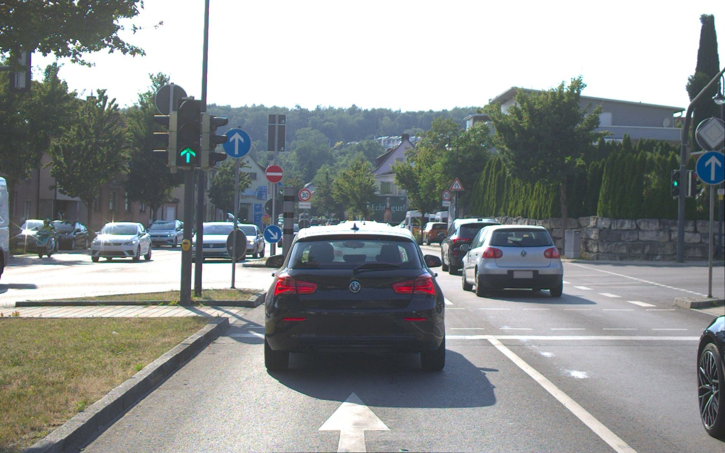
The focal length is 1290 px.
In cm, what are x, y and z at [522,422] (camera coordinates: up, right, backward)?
(-150, 122, -970)

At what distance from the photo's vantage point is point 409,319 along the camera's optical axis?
38.4ft

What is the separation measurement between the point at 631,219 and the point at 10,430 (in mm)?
44849

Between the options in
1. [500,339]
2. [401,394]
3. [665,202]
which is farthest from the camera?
[665,202]

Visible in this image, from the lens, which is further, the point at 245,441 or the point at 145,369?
the point at 145,369

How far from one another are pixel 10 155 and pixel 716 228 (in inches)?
1144

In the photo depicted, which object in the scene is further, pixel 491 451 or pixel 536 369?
pixel 536 369

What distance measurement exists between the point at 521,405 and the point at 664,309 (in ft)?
41.7

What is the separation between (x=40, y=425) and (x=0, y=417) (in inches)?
22.3

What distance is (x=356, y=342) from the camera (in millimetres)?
11690

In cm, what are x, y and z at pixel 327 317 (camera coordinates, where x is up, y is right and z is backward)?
(-86, -29, -1161)

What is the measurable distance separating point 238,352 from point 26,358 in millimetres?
2554

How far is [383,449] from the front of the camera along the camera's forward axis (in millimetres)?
8606

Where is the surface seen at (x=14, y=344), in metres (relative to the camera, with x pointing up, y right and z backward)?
(-1.35, -3.83, -14.35)

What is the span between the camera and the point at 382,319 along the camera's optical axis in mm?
11728

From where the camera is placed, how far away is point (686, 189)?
46130 millimetres

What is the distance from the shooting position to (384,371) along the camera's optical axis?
12.6m

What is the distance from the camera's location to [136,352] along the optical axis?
13.7 metres

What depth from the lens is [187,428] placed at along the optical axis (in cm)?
942

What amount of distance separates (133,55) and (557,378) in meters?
5.13

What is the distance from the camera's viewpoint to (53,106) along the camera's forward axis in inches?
2165

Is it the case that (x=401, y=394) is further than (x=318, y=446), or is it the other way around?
(x=401, y=394)

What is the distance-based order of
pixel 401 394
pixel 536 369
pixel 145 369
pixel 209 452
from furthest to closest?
pixel 536 369, pixel 145 369, pixel 401 394, pixel 209 452
